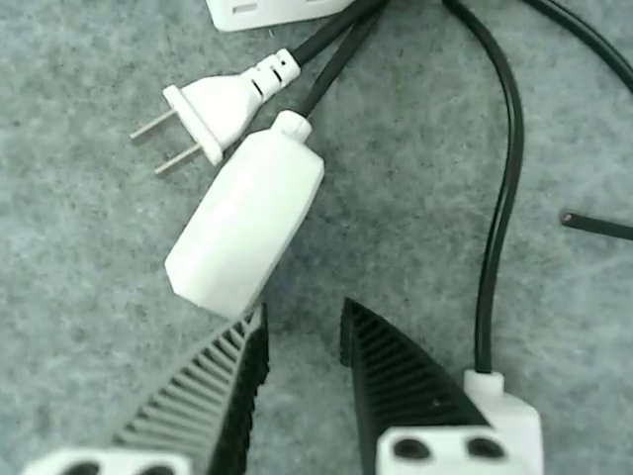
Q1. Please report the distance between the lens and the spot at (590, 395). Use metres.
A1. ~0.162 metres

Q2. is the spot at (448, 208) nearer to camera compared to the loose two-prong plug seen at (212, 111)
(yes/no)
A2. No

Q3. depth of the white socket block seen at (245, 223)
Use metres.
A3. ~0.108 metres

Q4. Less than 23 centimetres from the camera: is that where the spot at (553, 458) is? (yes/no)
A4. Yes

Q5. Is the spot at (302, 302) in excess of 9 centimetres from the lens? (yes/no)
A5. Yes

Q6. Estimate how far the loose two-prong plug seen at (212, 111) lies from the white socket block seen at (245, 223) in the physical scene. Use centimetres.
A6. ~3.4 centimetres

